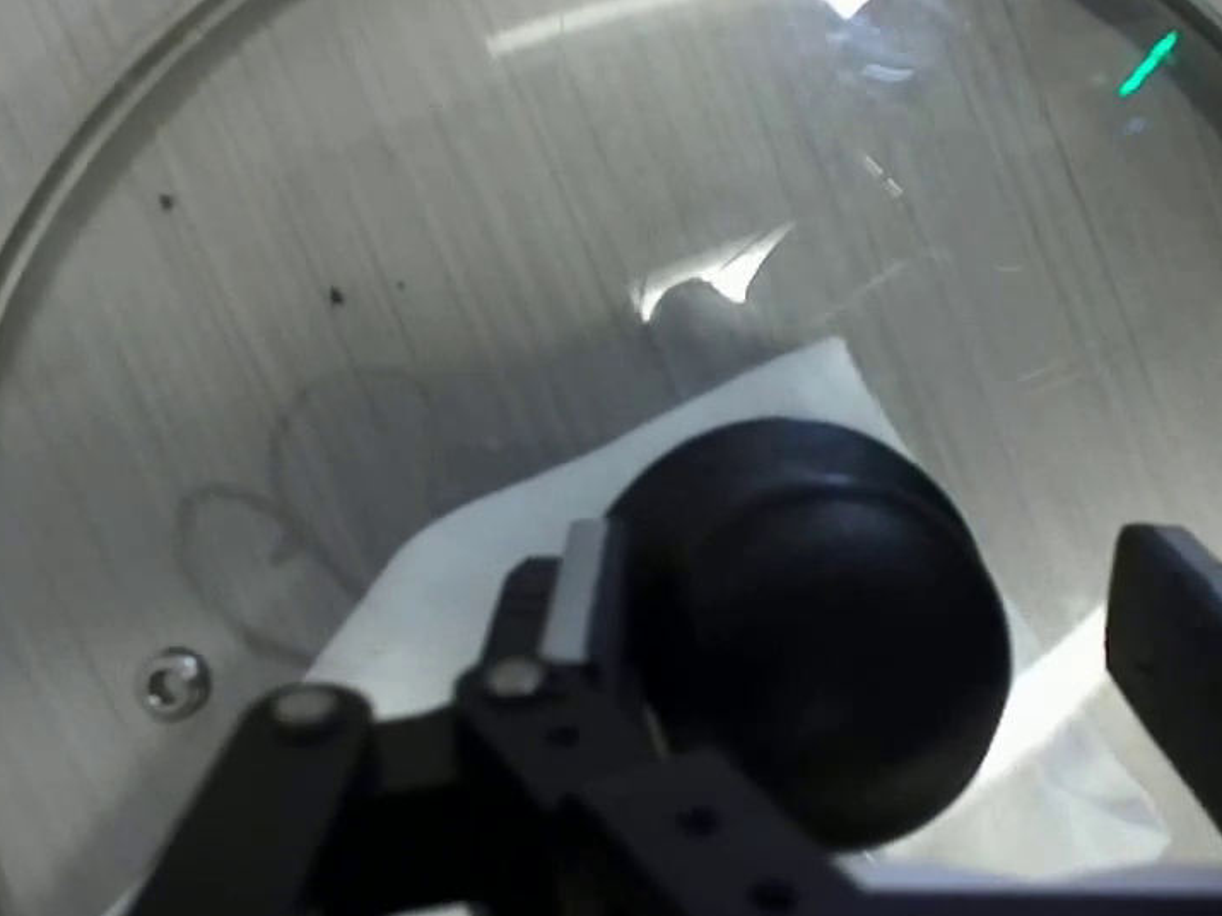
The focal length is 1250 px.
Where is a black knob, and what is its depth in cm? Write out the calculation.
Location: (821, 621)
Edge pixels: (723, 430), (911, 833)
Apparent size = √((911 - 723)² + (833 - 430)²) = 445 px
Real size ≈ 5.9 cm
Depth = focal length · real size / apparent size = 1250 · 5.9 / 445 = 16.6 cm
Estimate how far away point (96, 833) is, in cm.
20.9
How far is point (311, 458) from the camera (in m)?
0.21
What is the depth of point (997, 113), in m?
0.22
